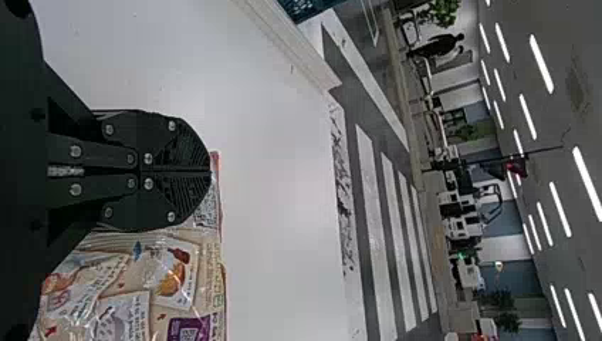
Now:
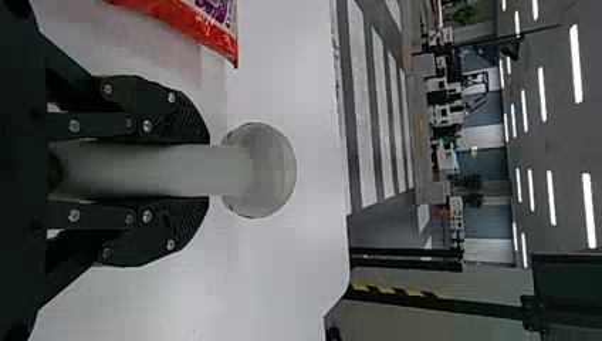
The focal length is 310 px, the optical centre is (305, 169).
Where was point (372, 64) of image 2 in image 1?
[383, 186]
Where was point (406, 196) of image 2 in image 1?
[430, 323]
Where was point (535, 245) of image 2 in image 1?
out of view
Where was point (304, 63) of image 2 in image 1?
[310, 312]
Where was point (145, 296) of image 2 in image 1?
out of view
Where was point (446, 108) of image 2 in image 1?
[462, 221]
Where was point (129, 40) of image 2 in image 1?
out of view
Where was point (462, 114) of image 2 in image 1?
[479, 226]
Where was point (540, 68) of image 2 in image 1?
[551, 184]
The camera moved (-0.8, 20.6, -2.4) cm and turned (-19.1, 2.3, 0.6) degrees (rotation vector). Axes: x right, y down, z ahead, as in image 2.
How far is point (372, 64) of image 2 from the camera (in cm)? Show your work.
In image 1: (383, 186)
Lens distortion: small
Corrected for the turn = (383, 186) rotated by (19.1, -2.3, -0.6) degrees = (372, 80)
Parallax in y = 80 - 64 = 16 px
Pixels from centre = 80 - 169 = -89 px
Depth = (focal length · move down - pixels from centre · move ahead) / parallax = (310 · 20.6 - (-89) · (-2.4)) / 16 = (6386 - 213.6) / 16 = 6172.4 / 16 = 385.8 cm
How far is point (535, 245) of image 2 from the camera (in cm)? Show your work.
In image 1: out of view, so can't triangulate
Depth ≈ 876.1 cm
